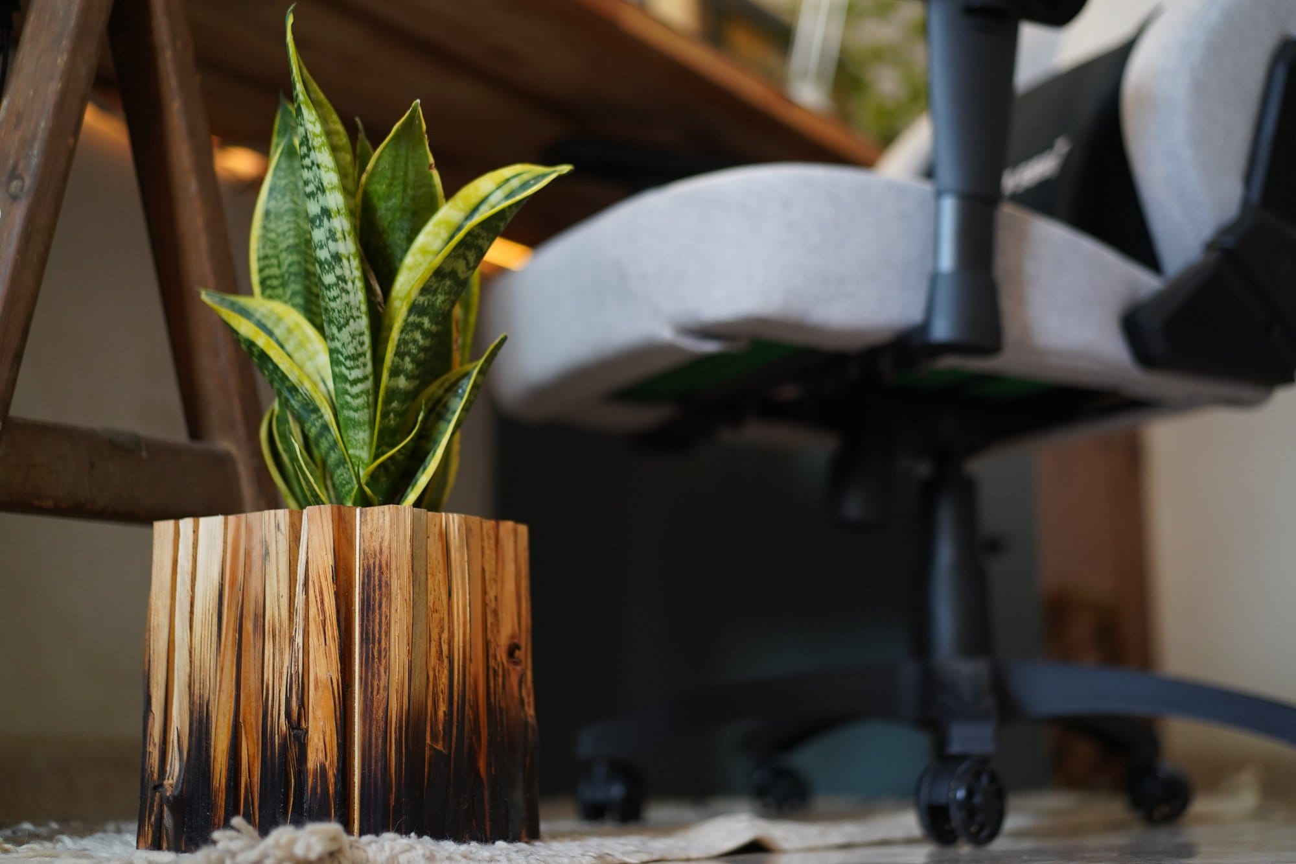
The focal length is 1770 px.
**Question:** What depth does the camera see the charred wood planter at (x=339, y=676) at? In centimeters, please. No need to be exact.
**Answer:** About 88 cm.

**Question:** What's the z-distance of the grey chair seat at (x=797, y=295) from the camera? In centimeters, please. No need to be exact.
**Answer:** About 107 cm.

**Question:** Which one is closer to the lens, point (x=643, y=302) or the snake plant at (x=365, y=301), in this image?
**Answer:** The snake plant at (x=365, y=301).

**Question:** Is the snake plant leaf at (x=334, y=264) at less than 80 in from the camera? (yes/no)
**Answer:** Yes.

